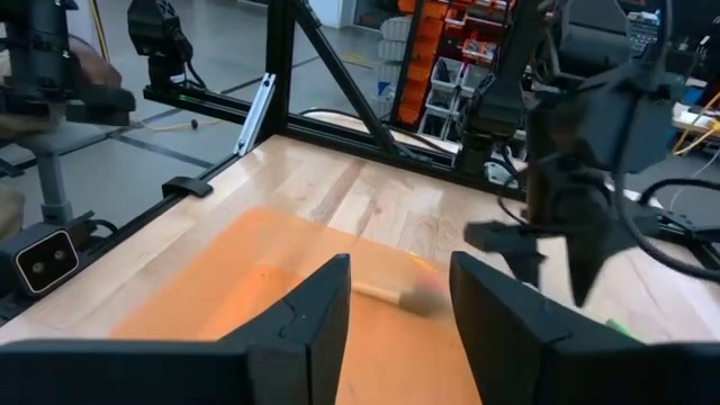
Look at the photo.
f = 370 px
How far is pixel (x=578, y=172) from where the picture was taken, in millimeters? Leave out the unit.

309

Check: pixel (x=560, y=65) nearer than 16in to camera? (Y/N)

Y

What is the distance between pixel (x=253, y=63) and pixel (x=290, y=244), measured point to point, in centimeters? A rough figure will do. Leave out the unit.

376

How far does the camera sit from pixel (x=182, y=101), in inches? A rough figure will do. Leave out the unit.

28

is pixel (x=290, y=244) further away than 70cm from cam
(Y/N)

N

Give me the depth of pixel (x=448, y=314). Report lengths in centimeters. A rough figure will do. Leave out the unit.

37

